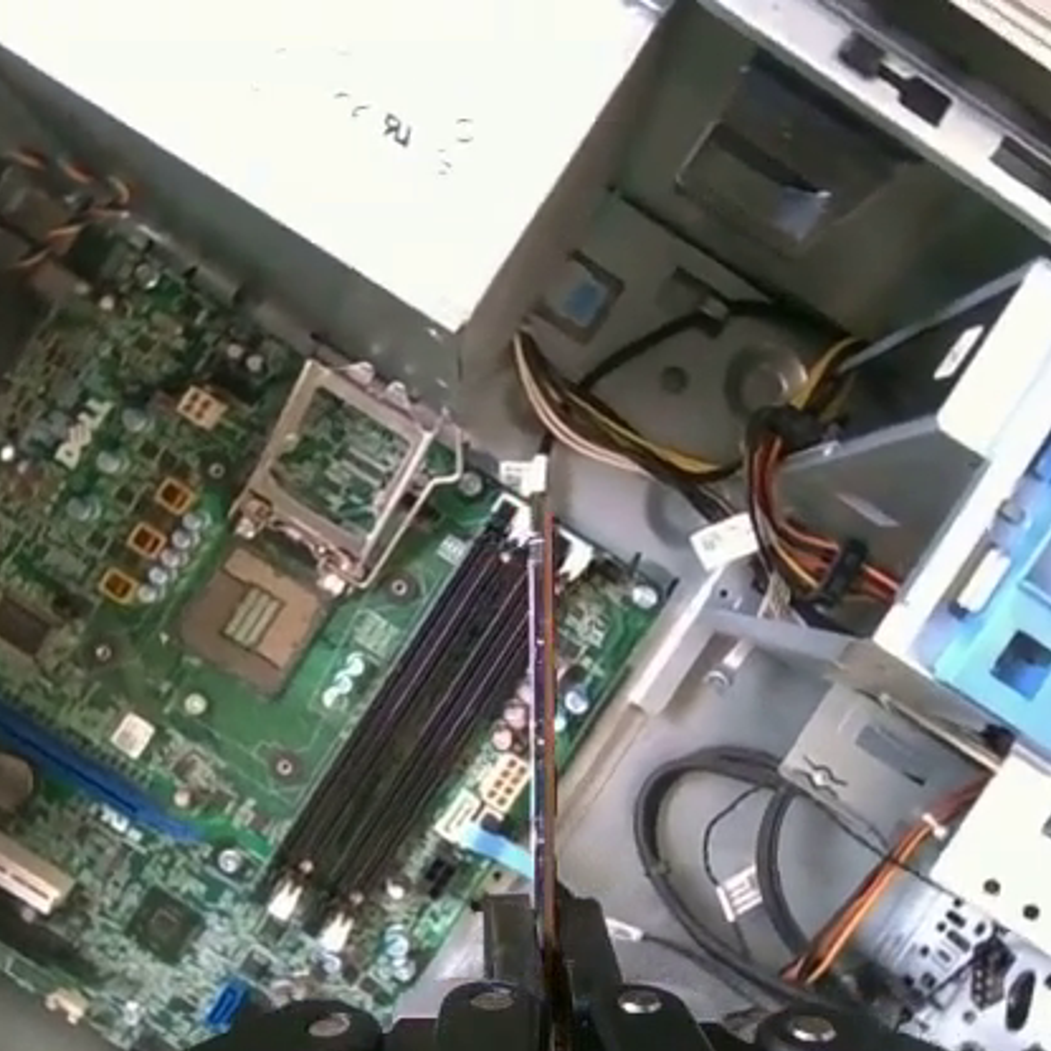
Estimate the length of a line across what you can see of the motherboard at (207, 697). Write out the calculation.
Real size ~ 24.8 cm
Endpoints: (34, 992), (390, 387)
Size in the image = sqrt((390 - 34)**2 + (992 - 387)**2) = 702 px
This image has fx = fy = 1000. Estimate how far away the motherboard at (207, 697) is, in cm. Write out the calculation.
Depth = focal length * real size / size in the image = 1000 * 24.8 / 702 = 35.3 cm
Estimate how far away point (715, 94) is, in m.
0.23
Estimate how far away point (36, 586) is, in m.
0.35
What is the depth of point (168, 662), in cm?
34.9
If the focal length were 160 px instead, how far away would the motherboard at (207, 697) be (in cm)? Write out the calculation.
Depth = focal length * real size / size in the image = 160 * 24.8 / 702 = 5.7 cm
